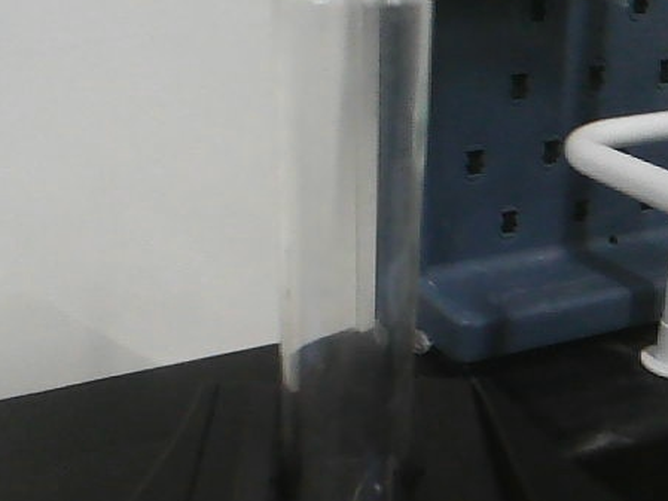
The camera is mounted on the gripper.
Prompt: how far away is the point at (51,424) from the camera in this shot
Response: 20.5in.

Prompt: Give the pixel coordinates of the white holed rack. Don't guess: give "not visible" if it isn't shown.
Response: not visible

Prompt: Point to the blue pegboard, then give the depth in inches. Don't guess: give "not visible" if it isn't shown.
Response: (539,128), 23.2in

